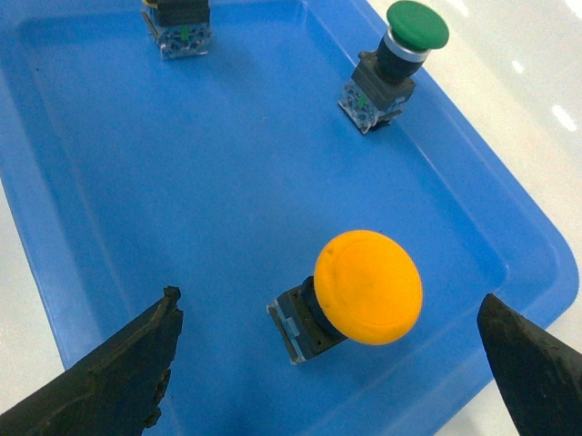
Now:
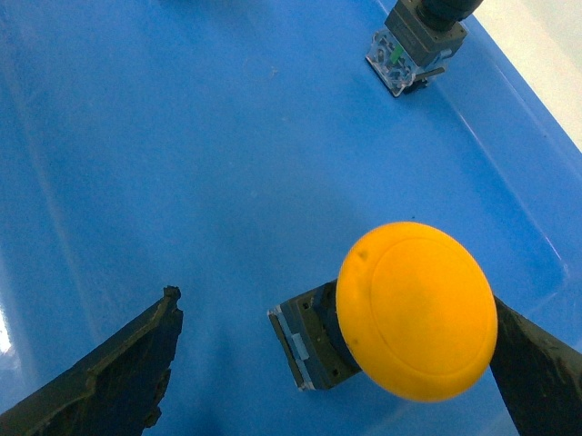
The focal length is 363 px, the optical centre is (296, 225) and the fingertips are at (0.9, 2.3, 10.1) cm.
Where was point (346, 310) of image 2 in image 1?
[320, 286]
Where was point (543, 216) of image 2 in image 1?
[487, 224]
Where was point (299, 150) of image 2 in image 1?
[286, 180]
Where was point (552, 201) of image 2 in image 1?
[492, 211]
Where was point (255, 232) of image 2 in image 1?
[254, 246]
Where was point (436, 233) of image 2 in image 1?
[379, 237]
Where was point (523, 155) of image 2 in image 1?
[468, 176]
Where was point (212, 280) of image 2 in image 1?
[222, 285]
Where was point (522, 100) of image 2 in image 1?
[463, 133]
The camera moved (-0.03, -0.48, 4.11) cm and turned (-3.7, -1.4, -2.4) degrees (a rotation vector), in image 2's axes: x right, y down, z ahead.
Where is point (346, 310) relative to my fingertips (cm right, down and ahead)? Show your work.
Same point in image 1: (320, 286)
Lens distortion: small
Without the rotation = (320, 286) rotated by (3.7, 1.4, 2.4) degrees = (327, 263)
Disparity in y = 263 - 310 = -47 px
Pixels from centre = 263 - 225 = 38 px
Depth = (focal length × move down - pixels from centre × move ahead) / disparity = (363 × (-0.48) - 38 × 4.11) / (-47) = (-174.24 - 156.18) / (-47) = -330.42 / (-47) = 7.0 cm
Right of the camera = (x - centre x) × depth / focal length = (346 - 296) × 7.0 / 363 = 1.0 cm
Down from the camera = (y - centre y) × depth / focal length = (310 - 225) × 7.0 / 363 = 1.6 cm
Offset = (right, down, depth) - fingertips = (1.0, 1.6, 7.0) - (0.9, 2.3, 10.1) = (0.1, -0.7, -3.1) cm
Between the fingers? no
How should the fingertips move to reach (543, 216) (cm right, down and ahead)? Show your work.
Same point in image 1: (487, 224)
Lens distortion: small
Without the rotation = (487, 224) rotated by (3.7, 1.4, 2.4) degrees = (499, 209)
Disparity in x = 499 - 543 = -44 px
Pixels from centre = 499 - 296 = 203 px
Depth = (focal length × move right - pixels from centre × move ahead) / disparity = (363 × (-0.03) - 203 × 4.11) / (-44) = (-10.89 - 834.33) / (-44) = -845.22 / (-44) = 19.2 cm
Right of the camera = (x - centre x) × depth / focal length = (543 - 296) × 19.2 / 363 = 13.1 cm
Down from the camera = (y - centre y) × depth / focal length = (216 - 225) × 19.2 / 363 = -0.5 cm
Offset = (right, down, depth) - fingertips = (13.1, -0.5, 19.2) - (0.9, 2.3, 10.1) = (12.2, -2.8, 9.1) cm
Between the fingers? no
